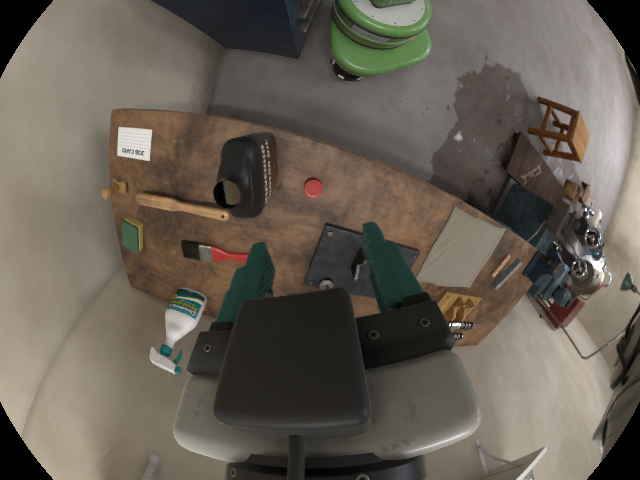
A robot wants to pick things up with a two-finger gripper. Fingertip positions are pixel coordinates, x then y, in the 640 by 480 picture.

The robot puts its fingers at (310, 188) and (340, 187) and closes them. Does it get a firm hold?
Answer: No

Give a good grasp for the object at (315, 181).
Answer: [[298, 186], [327, 186]]

